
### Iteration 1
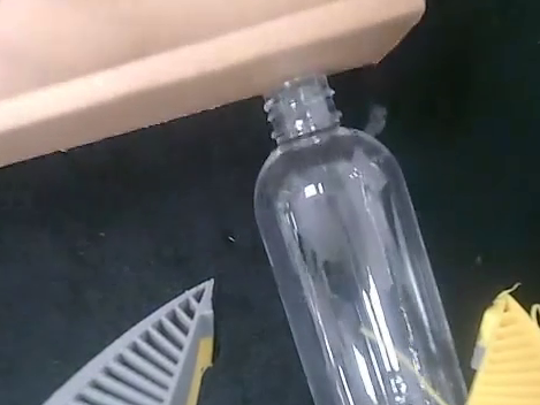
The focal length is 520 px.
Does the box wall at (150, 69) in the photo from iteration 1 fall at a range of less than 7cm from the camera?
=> no
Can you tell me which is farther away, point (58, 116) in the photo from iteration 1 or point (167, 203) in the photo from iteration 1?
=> Between point (58, 116) in the photo from iteration 1 and point (167, 203) in the photo from iteration 1, the more distant from the lens is point (167, 203) in the photo from iteration 1.

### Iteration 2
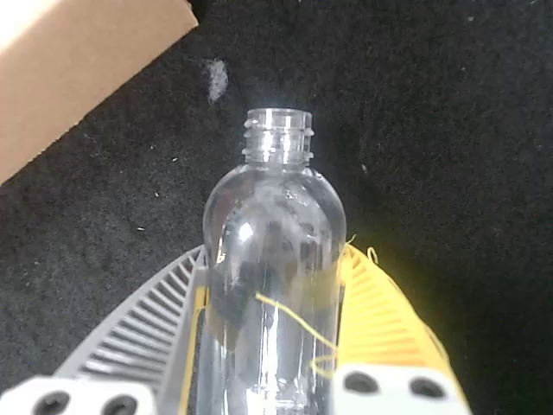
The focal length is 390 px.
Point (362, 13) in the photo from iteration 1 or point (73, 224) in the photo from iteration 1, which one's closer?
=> From the camera's viewpoint, the closer of point (73, 224) in the photo from iteration 1 and point (362, 13) in the photo from iteration 1 is point (362, 13) in the photo from iteration 1.

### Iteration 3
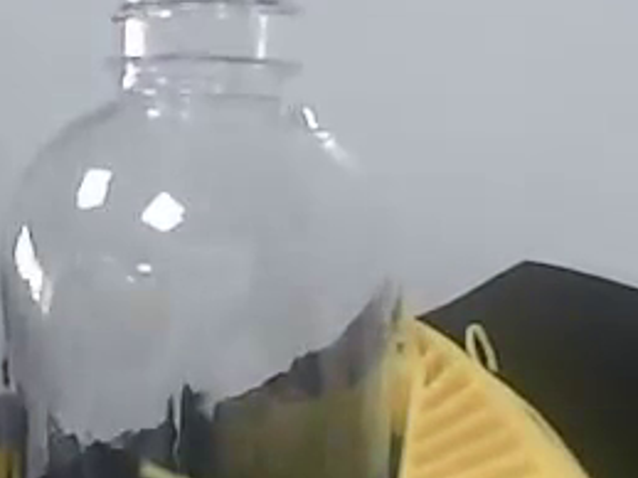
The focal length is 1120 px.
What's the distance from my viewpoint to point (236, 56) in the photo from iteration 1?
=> The camera is separated from point (236, 56) in the photo from iteration 1 by 12.7cm.

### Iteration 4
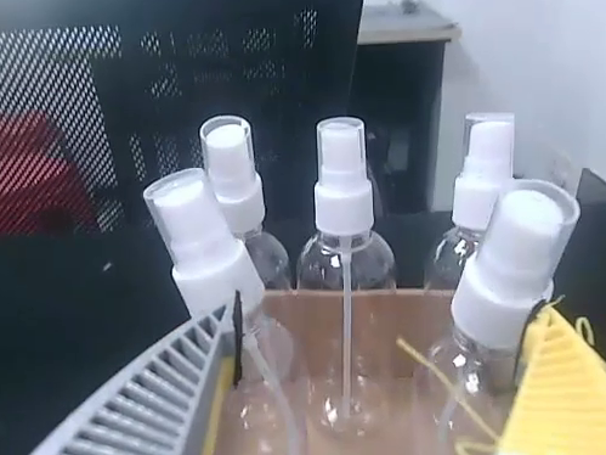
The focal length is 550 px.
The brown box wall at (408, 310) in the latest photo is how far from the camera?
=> Along the camera's viewing axis, the brown box wall at (408, 310) in the latest photo is 24.7cm out.
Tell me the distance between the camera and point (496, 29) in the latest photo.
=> From where the picture was taken, point (496, 29) in the latest photo is about 158.2cm away.
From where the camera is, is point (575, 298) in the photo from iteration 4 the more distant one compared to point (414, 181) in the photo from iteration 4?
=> no
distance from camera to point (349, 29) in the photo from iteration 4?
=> Point (349, 29) in the photo from iteration 4 lies at roughly 36.8cm from the camera.
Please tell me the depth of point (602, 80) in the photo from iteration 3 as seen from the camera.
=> The scene depth at point (602, 80) in the photo from iteration 3 is 51.5cm.
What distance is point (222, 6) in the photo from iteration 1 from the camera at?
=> Point (222, 6) in the photo from iteration 1 lies at roughly 17.5cm from the camera.
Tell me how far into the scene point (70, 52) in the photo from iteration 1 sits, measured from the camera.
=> Relative to the camera, point (70, 52) in the photo from iteration 1 sits at a depth of 17.7cm.
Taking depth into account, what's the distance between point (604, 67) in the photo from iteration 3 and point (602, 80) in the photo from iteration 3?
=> Point (602, 80) in the photo from iteration 3 lies at a distance from point (604, 67) in the photo from iteration 3 of about 0.6cm.
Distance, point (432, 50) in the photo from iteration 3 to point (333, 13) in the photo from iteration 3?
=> The vector from point (432, 50) in the photo from iteration 3 to point (333, 13) in the photo from iteration 3 has a length of 6.3cm.
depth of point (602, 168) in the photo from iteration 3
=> Point (602, 168) in the photo from iteration 3 is at a depth of 52.6cm.
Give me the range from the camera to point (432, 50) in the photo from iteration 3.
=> The distance from the camera to point (432, 50) in the photo from iteration 3 is 56.4cm.
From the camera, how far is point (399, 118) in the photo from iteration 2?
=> Point (399, 118) in the photo from iteration 2 lies at roughly 13.2cm from the camera.
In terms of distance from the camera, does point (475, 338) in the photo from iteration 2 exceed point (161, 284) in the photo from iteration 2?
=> yes
